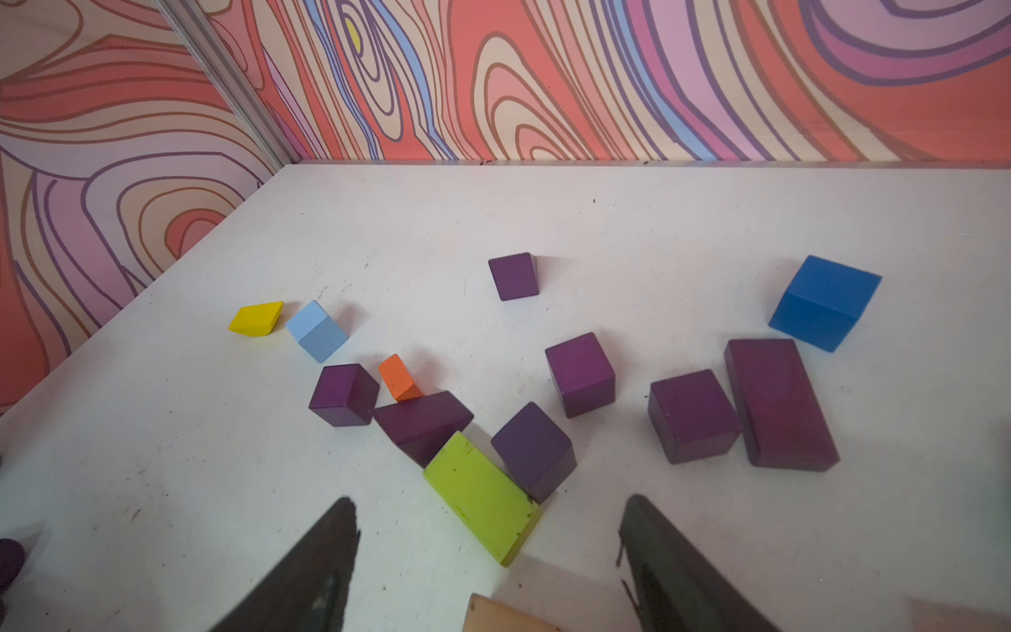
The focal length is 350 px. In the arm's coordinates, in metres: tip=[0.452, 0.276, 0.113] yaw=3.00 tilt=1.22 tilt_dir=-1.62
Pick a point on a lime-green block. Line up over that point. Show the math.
Lime-green block: at (496, 510)
Going straight down, the gripper lands at: (544, 582)
Gap right in the picture: about -0.019 m
Gap up in the picture: about 0.027 m
Picture right, in the arm's axes = (cos(yaw), sin(yaw)) = (cos(3.00), sin(3.00)) = (-0.990, 0.141)
Picture up, in the arm's axes = (-sin(yaw), cos(yaw)) = (-0.141, -0.990)
Move = gap right * picture right + gap up * picture up = -0.019 * (-0.990, 0.141) + 0.027 * (-0.141, -0.990) = (0.015, -0.029) m
Goal = tip + move = (0.452, 0.276) + (0.015, -0.029) = (0.467, 0.247) m
Length of the move = sqrt(0.015^2 + (-0.029)^2) = 0.033 m
Lined up to begin with (within 0.02 m)? 0.033 >= 0.02, so no
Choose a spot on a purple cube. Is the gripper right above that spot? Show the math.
Purple cube: at (531, 444)
Going straight down, the gripper lands at: (544, 582)
Gap right in the picture: about 0.003 m
Gap up in the picture: about 0.049 m
Picture right, in the arm's axes = (cos(yaw), sin(yaw)) = (cos(3.00), sin(3.00)) = (-0.990, 0.141)
Picture up, in the arm's axes = (-sin(yaw), cos(yaw)) = (-0.141, -0.990)
Move = gap right * picture right + gap up * picture up = 0.003 * (-0.990, 0.141) + 0.049 * (-0.141, -0.990) = (-0.010, -0.048) m
Goal = tip + move = (0.452, 0.276) + (-0.010, -0.048) = (0.442, 0.228) m
Length of the move = sqrt((-0.010)^2 + (-0.048)^2) = 0.049 m
Lined up (within 0.02 m)? 0.049 >= 0.02, so no
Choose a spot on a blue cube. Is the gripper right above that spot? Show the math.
Blue cube: at (830, 290)
Going straight down, the gripper lands at: (544, 582)
Gap right in the picture: about 0.162 m
Gap up in the picture: about 0.104 m
Picture right, in the arm's axes = (cos(yaw), sin(yaw)) = (cos(3.00), sin(3.00)) = (-0.990, 0.141)
Picture up, in the arm's axes = (-sin(yaw), cos(yaw)) = (-0.141, -0.990)
Move = gap right * picture right + gap up * picture up = 0.162 * (-0.990, 0.141) + 0.104 * (-0.141, -0.990) = (-0.175, -0.080) m
Goal = tip + move = (0.452, 0.276) + (-0.175, -0.080) = (0.277, 0.196) m
Length of the move = sqrt((-0.175)^2 + (-0.080)^2) = 0.192 m
Lined up (within 0.02 m)? 0.192 >= 0.02, so no
